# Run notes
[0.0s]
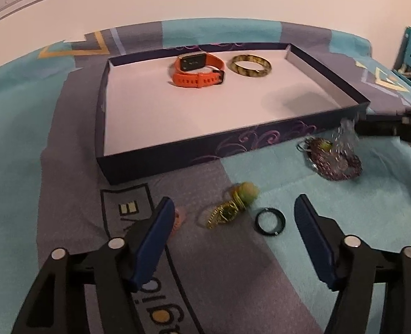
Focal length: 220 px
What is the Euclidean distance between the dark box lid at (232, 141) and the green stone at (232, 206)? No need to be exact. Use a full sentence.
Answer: The Euclidean distance from the dark box lid at (232, 141) to the green stone at (232, 206) measures 5 cm.
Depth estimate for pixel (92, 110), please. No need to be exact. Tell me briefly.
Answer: Pixel (92, 110) is at a depth of 22 cm.
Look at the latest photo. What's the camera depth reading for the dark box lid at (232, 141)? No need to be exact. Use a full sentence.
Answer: The dark box lid at (232, 141) is at a depth of 17 cm.
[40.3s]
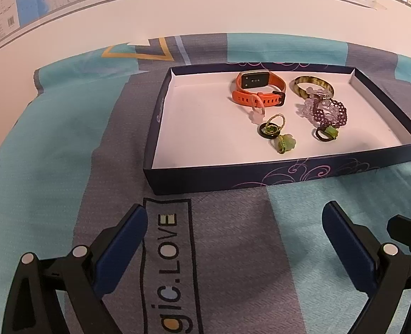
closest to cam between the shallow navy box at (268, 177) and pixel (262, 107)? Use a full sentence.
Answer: The nearer to the camera, of the shallow navy box at (268, 177) and pixel (262, 107), is the shallow navy box at (268, 177).
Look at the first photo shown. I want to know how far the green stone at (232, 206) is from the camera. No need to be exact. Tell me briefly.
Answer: The green stone at (232, 206) sits 15 cm from the camera.
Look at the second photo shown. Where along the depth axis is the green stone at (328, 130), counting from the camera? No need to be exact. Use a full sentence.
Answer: The green stone at (328, 130) is at a depth of 20 cm.
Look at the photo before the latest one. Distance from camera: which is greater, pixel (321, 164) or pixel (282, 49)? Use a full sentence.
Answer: As for pixel (321, 164) and pixel (282, 49), the farther away is pixel (282, 49).
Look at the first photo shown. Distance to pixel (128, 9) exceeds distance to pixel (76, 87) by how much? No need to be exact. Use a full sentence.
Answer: Seen from the camera, pixel (128, 9) lies further off than pixel (76, 87) by about 4 cm.
